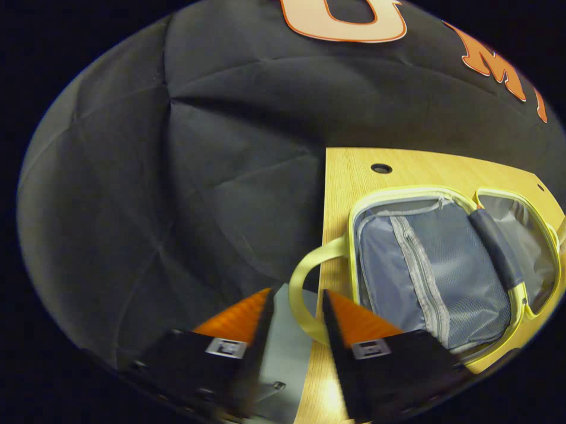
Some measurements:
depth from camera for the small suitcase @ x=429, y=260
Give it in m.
roughly 0.154 meters
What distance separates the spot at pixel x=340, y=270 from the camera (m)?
roughly 0.182 meters
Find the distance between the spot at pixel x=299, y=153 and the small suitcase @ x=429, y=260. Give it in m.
roughly 0.438 meters
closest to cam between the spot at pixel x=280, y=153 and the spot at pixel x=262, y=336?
the spot at pixel x=262, y=336
